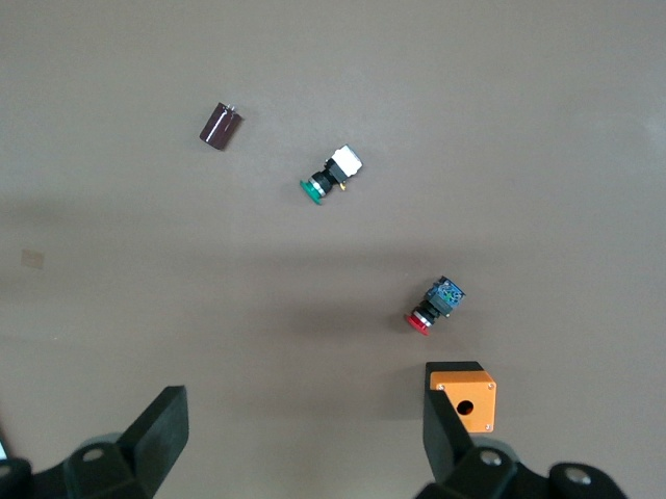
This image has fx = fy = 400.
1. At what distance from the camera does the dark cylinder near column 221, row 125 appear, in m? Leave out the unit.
0.495
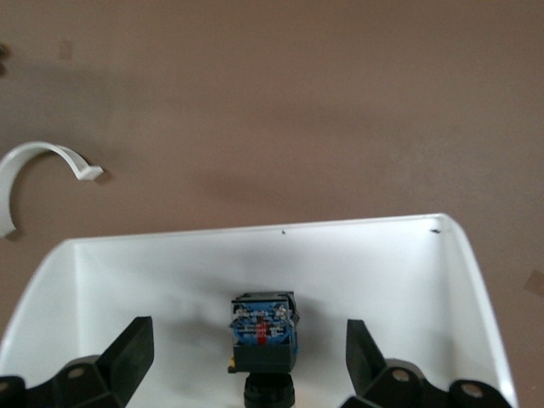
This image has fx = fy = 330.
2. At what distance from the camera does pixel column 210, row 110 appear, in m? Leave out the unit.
0.439
